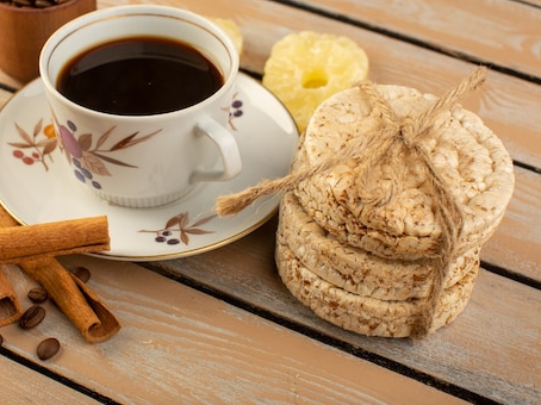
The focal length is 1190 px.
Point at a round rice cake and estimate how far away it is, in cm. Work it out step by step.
Position in the image: (412, 192)
Endpoints: (293, 163), (510, 189)
Size in the image = √((510 − 293)² + (189 − 163)²) = 219 px
Real size ≈ 8.7 cm
Distance = focal length × real size ÷ size in the image = 1190 × 8.7 ÷ 219 = 47.3 cm
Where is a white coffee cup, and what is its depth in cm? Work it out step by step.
Position in the image: (144, 138)
Endpoints: (99, 10), (180, 195)
Size in the image = √((180 − 99)² + (195 − 10)²) = 202 px
Real size ≈ 9.0 cm
Distance = focal length × real size ÷ size in the image = 1190 × 9.0 ÷ 202 = 53.0 cm
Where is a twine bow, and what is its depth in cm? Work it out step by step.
Position in the image: (378, 155)
Endpoints: (218, 198), (449, 191)
Size in the image = √((449 − 218)² + (198 − 191)²) = 231 px
Real size ≈ 9.3 cm
Distance = focal length × real size ÷ size in the image = 1190 × 9.3 ÷ 231 = 47.9 cm
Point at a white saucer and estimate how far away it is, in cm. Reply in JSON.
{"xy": [136, 224], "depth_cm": 53.2}
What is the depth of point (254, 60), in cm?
64.6
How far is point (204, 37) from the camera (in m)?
0.55
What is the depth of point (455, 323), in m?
0.51
